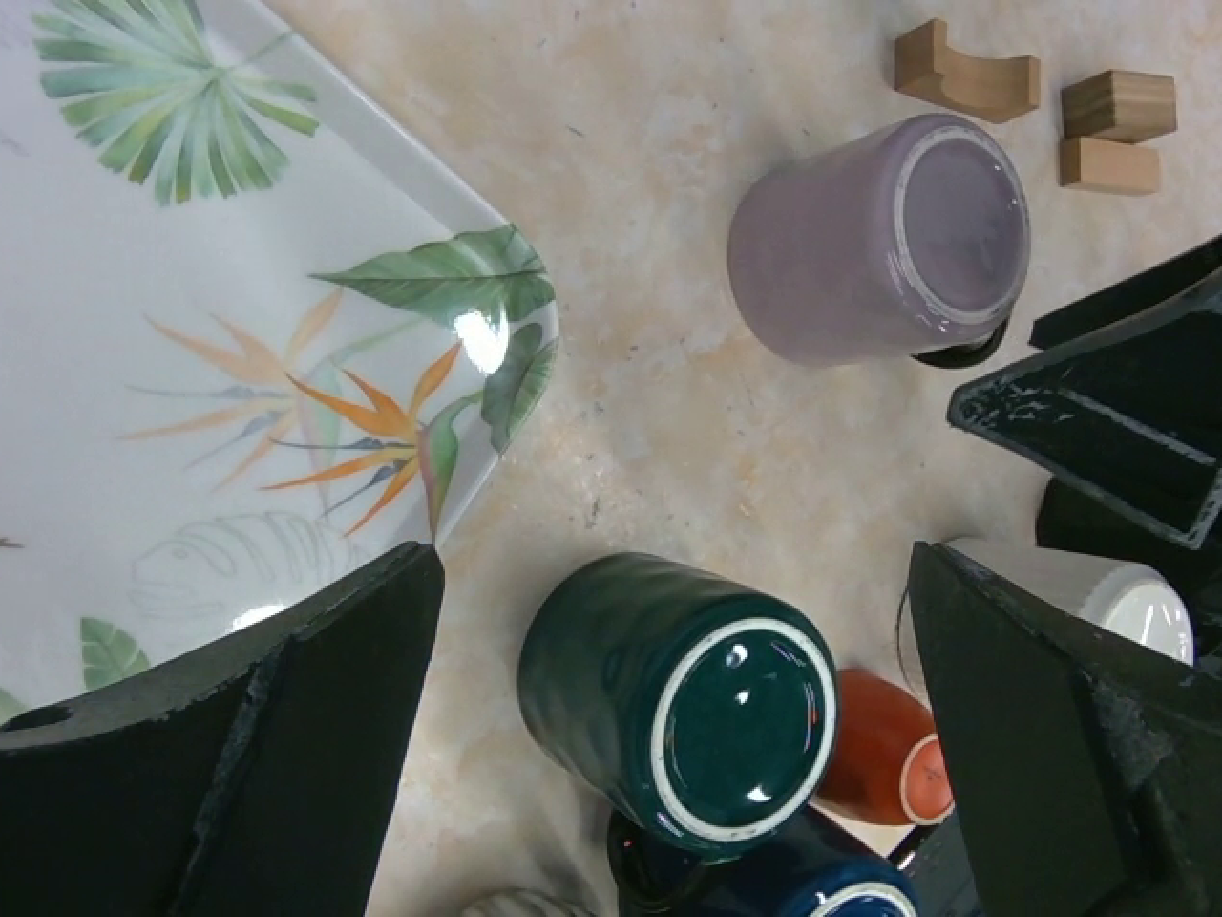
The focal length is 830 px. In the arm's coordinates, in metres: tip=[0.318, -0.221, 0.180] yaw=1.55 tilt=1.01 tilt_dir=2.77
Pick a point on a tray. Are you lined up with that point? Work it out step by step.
Tray: pixel (205, 314)
Going straight down, the gripper lands at: (452, 531)
Gap right in the picture ~ -0.078 m
Gap up in the picture ~ 0.067 m
Picture right, in the arm's axes = (cos(yaw), sin(yaw)) = (cos(1.55), sin(1.55)) = (0.021, 1.000)
Picture up, in the arm's axes = (-sin(yaw), cos(yaw)) = (-1.000, 0.021)
Move = gap right * picture right + gap up * picture up = -0.078 * (0.021, 1.000) + 0.067 * (-1.000, 0.021) = (-0.069, -0.077) m
New position = tip + move = (0.318, -0.221) + (-0.069, -0.077) = (0.249, -0.298) m
Distance to move = sqrt((-0.069)**2 + (-0.077)**2) = 0.103 m
Lined up (within 0.02 m)? 0.103 >= 0.02, so no
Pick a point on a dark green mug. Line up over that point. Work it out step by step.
Dark green mug: pixel (678, 698)
Going straight down, the gripper lands at: (452, 531)
Gap right in the picture ~ 0.048 m
Gap up in the picture ~ -0.046 m
Picture right, in the arm's axes = (cos(yaw), sin(yaw)) = (cos(1.55), sin(1.55)) = (0.021, 1.000)
Picture up, in the arm's axes = (-sin(yaw), cos(yaw)) = (-1.000, 0.021)
Move = gap right * picture right + gap up * picture up = 0.048 * (0.021, 1.000) + (-0.046) * (-1.000, 0.021) = (0.047, 0.047) m
New position = tip + move = (0.318, -0.221) + (0.047, 0.047) = (0.365, -0.174) m
Distance to move = sqrt(0.047**2 + 0.047**2) = 0.066 m
Already lined up (within 0.02 m)? 0.066 >= 0.02, so no
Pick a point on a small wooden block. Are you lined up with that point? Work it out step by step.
Small wooden block: pixel (1116, 104)
Going straight down, the gripper lands at: (452, 531)
Gap right in the picture ~ 0.335 m
Gap up in the picture ~ 0.221 m
Picture right, in the arm's axes = (cos(yaw), sin(yaw)) = (cos(1.55), sin(1.55)) = (0.021, 1.000)
Picture up, in the arm's axes = (-sin(yaw), cos(yaw)) = (-1.000, 0.021)
Move = gap right * picture right + gap up * picture up = 0.335 * (0.021, 1.000) + 0.221 * (-1.000, 0.021) = (-0.214, 0.340) m
New position = tip + move = (0.318, -0.221) + (-0.214, 0.340) = (0.104, 0.119) m
Distance to move = sqrt((-0.214)**2 + 0.340**2) = 0.402 m
Lined up (within 0.02 m)? 0.402 >= 0.02, so no
